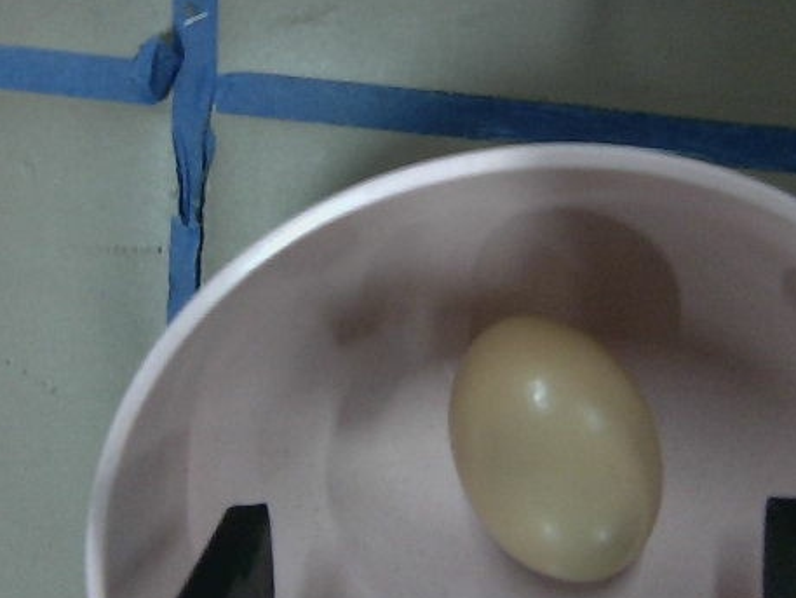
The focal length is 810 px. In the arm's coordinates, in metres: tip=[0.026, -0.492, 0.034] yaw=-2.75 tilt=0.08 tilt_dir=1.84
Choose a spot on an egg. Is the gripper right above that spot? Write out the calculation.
Egg: at (551, 422)
Spot straight below the gripper: (510, 516)
Error right in the picture ≈ 0.008 m
Error up in the picture ≈ 0.019 m
Picture right, in the arm's axes = (cos(yaw), sin(yaw)) = (cos(-2.75), sin(-2.75)) = (-0.924, -0.382)
Picture up, in the arm's axes = (-sin(yaw), cos(yaw)) = (0.382, -0.924)
Move = error right * picture right + error up * picture up = 0.008 * (-0.924, -0.382) + 0.019 * (0.382, -0.924) = (0.000, -0.021) m
Goal = tip + move = (0.026, -0.492) + (0.000, -0.021) = (0.026, -0.513) m
Distance to move = sqrt(0.000^2 + (-0.021)^2) = 0.021 m
Lined up (within 0.02 m)? 0.021 >= 0.02, so no
